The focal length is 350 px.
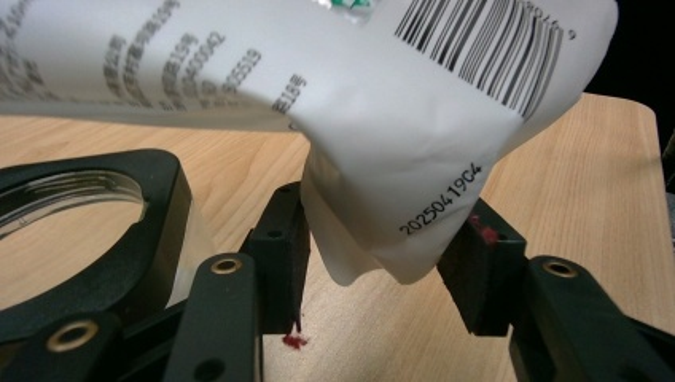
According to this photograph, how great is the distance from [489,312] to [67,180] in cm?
13.4

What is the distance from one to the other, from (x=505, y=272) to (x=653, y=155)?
0.273 m

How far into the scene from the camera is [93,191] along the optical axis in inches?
4.71

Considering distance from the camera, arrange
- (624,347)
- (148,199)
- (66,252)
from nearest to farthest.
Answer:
(624,347), (148,199), (66,252)

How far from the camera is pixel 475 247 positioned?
74 millimetres

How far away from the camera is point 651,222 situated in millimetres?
199

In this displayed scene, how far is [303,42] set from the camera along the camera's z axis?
0.062m

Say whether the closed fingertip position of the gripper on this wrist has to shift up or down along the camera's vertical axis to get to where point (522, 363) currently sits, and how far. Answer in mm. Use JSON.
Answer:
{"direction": "down", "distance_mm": 27}

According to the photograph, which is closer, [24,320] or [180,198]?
[24,320]

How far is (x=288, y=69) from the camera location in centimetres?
6.2

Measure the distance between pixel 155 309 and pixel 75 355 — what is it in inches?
1.50

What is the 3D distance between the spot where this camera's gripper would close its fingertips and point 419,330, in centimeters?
7.2

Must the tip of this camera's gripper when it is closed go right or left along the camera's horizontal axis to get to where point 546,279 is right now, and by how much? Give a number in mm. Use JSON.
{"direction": "right", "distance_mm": 28}

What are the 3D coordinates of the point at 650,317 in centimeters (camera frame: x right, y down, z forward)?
(13.9, 5.6, 15.1)

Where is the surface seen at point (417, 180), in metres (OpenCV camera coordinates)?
(0.014, -0.002, 0.060)

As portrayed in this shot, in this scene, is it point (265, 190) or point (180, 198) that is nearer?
point (180, 198)

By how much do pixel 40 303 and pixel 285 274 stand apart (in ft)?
0.169

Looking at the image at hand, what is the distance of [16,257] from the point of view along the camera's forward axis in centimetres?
19.7

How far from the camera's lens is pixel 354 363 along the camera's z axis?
0.464ft

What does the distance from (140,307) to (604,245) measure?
0.718 feet

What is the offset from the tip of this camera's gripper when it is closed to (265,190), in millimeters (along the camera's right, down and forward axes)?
(-59, -7, 122)

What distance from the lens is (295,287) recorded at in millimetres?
76

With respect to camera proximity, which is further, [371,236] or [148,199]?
[148,199]

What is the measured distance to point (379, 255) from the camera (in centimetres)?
7.6

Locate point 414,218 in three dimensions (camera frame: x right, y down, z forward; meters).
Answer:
(0.015, 0.005, 0.067)

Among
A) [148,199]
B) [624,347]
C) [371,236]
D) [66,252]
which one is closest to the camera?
[624,347]

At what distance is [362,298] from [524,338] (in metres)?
0.103
